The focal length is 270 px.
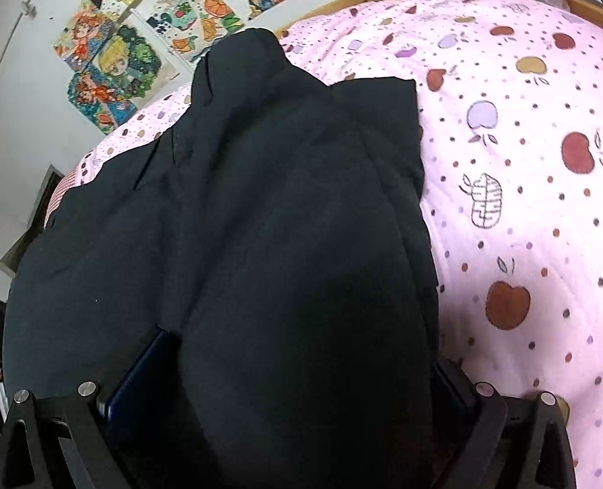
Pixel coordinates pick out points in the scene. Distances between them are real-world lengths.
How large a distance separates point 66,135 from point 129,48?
61.7 cm

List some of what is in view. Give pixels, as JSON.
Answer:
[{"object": "pink apple-print quilt", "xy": [525, 175]}]

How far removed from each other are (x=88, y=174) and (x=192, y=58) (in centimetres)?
69.6

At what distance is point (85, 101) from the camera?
0.823 metres

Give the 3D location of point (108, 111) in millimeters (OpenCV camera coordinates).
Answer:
(-855, -619, 895)

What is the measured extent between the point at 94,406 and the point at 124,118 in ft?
4.285

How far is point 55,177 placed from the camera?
1.105 m

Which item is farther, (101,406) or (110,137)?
(110,137)

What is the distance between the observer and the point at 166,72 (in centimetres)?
82.0

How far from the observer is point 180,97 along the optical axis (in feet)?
1.222

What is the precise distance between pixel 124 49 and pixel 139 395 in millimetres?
1226

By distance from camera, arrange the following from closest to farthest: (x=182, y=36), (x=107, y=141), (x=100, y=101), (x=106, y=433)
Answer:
(x=106, y=433)
(x=107, y=141)
(x=182, y=36)
(x=100, y=101)

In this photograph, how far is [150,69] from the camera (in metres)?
0.795

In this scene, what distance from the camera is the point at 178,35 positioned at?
0.709m

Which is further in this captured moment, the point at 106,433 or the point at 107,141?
the point at 107,141

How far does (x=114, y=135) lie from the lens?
0.406 metres

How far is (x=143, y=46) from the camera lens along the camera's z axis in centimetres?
70.9

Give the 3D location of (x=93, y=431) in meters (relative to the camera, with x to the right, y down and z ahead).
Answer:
(-0.049, 0.045, 0.039)
